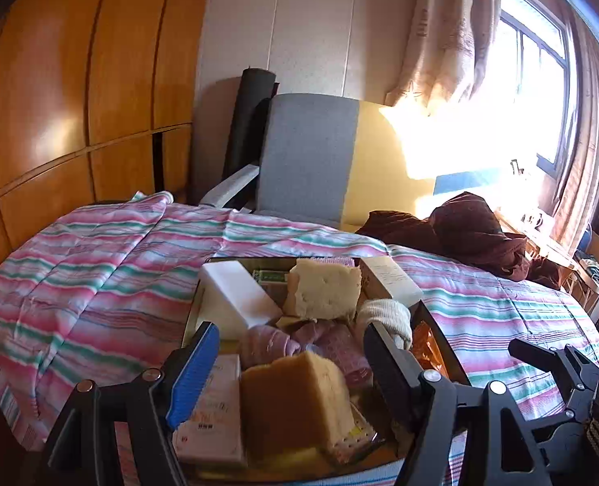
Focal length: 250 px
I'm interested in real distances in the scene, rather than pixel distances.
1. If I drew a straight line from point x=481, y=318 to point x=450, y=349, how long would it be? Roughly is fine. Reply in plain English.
Approximately 21 centimetres.
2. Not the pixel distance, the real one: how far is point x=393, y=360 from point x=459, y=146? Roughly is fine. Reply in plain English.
Roughly 118 centimetres in a straight line.
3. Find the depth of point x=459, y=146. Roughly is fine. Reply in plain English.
Point x=459, y=146 sits about 90 centimetres away.
